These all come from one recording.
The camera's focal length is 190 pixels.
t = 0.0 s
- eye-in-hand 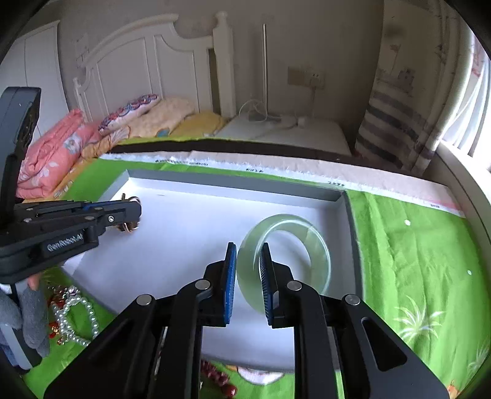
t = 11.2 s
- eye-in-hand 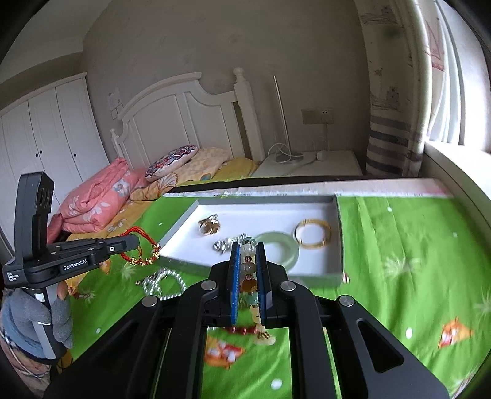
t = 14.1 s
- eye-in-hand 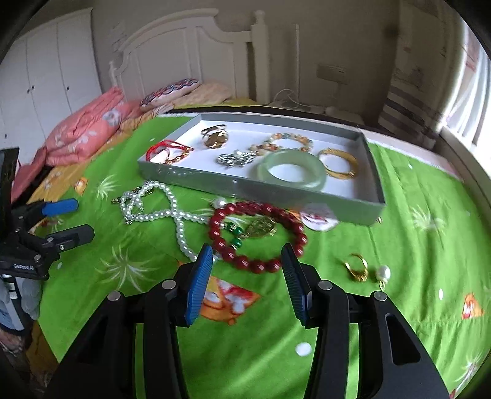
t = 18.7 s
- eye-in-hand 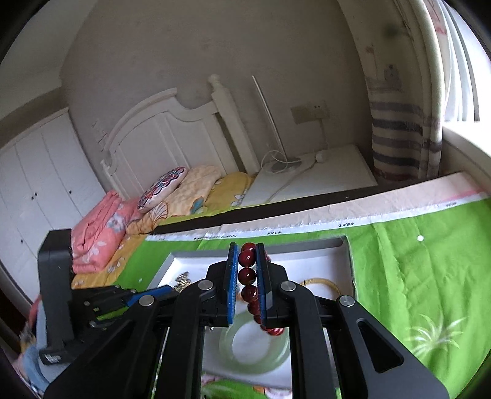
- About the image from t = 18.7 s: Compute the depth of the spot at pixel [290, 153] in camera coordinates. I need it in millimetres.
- The depth is 939 mm.
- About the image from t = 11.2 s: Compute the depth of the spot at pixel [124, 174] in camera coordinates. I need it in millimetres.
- 1105 mm or so.
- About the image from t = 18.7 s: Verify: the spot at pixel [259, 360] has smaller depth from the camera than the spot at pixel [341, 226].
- yep
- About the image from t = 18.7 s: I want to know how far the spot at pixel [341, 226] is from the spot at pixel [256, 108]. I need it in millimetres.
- It's about 798 mm.
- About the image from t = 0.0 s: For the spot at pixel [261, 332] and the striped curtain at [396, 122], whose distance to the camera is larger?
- Farther: the striped curtain at [396, 122]
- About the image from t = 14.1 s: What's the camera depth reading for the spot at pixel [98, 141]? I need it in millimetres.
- Around 765 mm.
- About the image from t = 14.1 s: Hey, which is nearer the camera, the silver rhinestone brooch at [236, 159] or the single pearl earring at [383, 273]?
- Closer: the single pearl earring
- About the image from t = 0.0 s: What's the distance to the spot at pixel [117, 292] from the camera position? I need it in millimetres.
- Somewhere near 134 mm.
